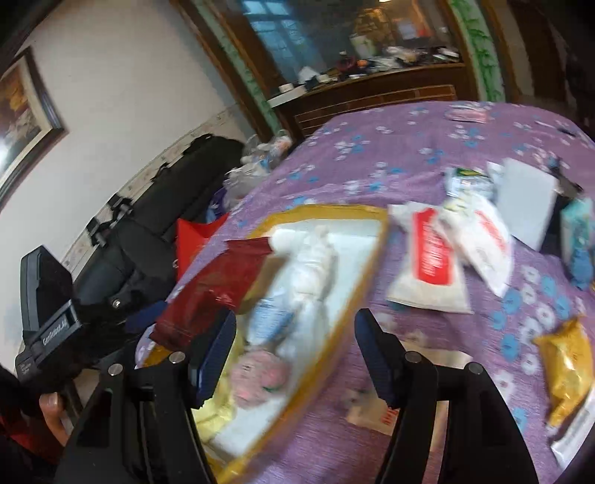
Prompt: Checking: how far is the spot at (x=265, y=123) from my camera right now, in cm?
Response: 149.1 cm

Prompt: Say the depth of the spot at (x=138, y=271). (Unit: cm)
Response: 88.8 cm

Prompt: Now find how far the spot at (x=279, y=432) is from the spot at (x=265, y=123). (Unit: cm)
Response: 174.8 cm

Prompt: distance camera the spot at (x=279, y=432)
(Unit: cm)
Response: 10.8 cm

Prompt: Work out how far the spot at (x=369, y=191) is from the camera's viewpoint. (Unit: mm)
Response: 268 mm

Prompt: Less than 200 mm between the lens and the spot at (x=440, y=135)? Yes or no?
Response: no

